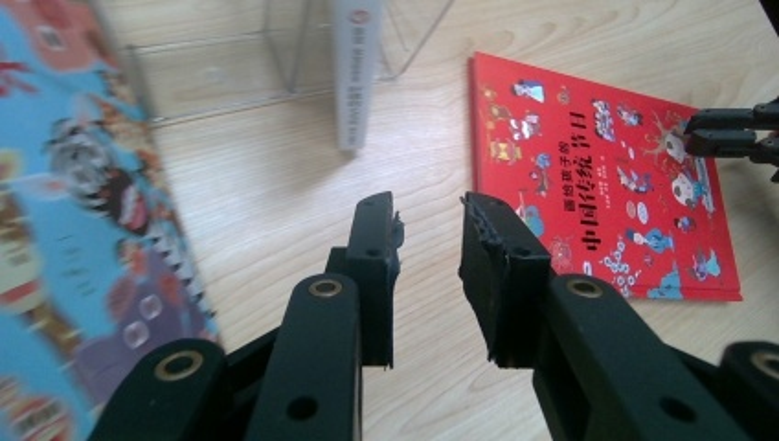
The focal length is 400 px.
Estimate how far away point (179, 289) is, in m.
0.184
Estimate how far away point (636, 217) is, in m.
0.309
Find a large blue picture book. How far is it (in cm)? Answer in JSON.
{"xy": [74, 228], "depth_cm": 13.5}
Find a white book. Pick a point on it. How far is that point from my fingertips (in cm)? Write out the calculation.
Where the fingertips would meet: at (425, 227), depth ≈ 11.2 cm
White book: at (355, 74), depth ≈ 16.8 cm
Ahead = object depth - fingertip depth = 16.8 - 11.2 = 5.6 cm
Right of the fingertips ≈ -2.4 cm
Down from the fingertips ≈ -6.4 cm
Total distance = sqrt(ahead^2 + right^2 + down^2) = sqrt(5.6^2 + (-2.4)^2 + (-6.4)^2) = 8.8 cm
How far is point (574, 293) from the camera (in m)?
0.072
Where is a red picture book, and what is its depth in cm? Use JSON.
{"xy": [596, 184], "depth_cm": 30.2}
